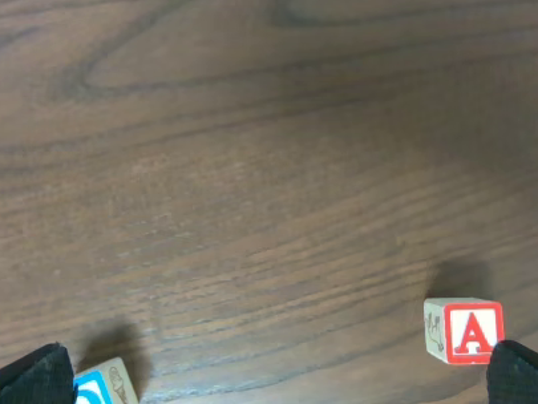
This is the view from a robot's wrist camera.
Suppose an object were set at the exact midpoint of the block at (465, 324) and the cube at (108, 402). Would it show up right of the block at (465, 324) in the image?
No.

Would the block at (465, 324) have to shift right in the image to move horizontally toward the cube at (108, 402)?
No.

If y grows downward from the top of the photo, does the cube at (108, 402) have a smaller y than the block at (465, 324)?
No.

